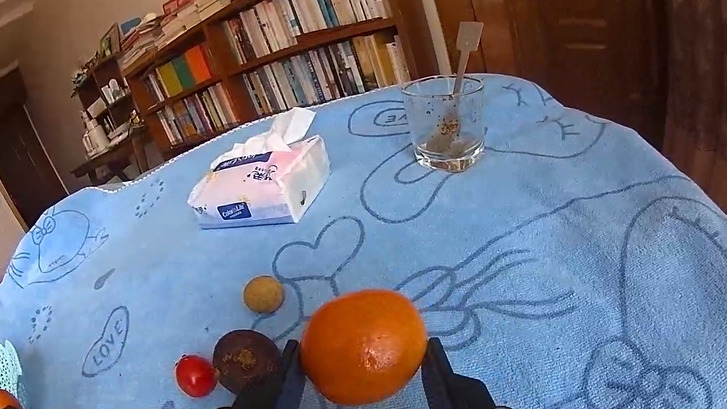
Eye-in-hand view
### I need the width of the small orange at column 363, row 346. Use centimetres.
4.0 centimetres wide.

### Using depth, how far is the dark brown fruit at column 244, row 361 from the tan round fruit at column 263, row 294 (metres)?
Roughly 0.056 metres.

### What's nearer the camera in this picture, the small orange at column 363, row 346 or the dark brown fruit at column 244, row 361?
That's the small orange.

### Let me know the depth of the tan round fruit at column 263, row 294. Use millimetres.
Estimated at 233 millimetres.

